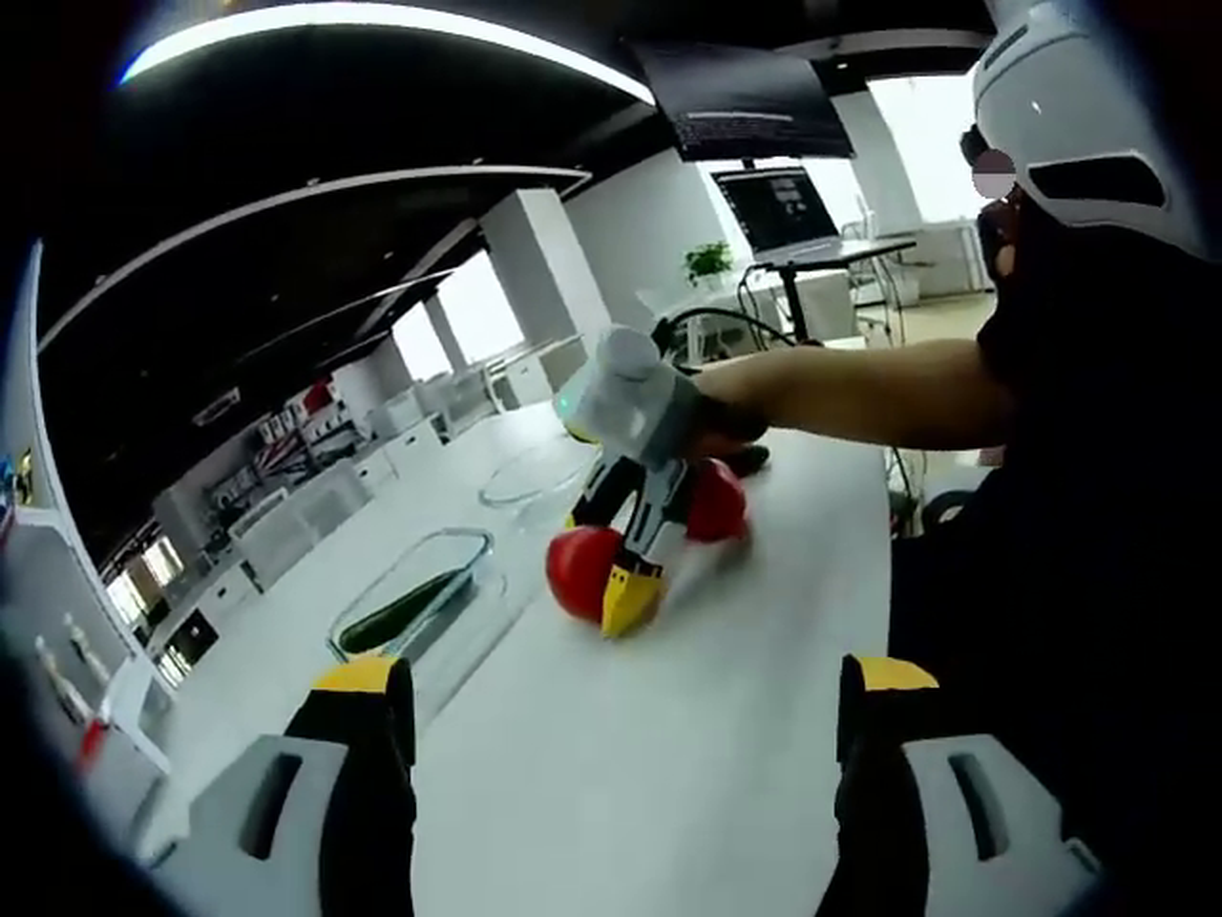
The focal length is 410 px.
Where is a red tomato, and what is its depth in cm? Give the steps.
Location: (583, 553)
Opposite edges: (568, 611), (589, 526)
Apparent span = sqrt((589 - 568)^2 + (611 - 526)^2) = 88 px
Physical span: about 6.4 cm
Distance = focal length * physical span / apparent span = 410 * 6.4 / 88 = 29.8 cm
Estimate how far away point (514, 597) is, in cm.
36.2
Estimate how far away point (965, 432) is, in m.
0.242
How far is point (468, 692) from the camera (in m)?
0.264
